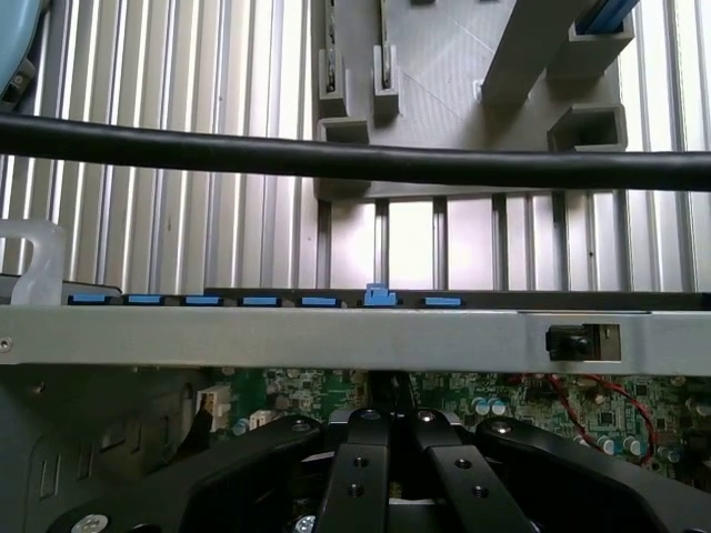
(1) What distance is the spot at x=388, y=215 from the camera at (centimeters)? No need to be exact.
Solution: 30
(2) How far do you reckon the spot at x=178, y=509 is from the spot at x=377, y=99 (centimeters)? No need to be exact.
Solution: 26
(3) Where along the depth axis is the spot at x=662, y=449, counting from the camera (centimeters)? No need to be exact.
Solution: 25
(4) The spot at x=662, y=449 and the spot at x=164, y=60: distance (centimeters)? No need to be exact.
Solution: 42
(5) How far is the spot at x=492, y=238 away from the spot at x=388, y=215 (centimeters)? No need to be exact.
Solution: 7
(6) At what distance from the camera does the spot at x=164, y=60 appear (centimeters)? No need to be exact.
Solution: 32
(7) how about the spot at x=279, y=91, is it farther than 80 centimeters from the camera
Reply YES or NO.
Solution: NO
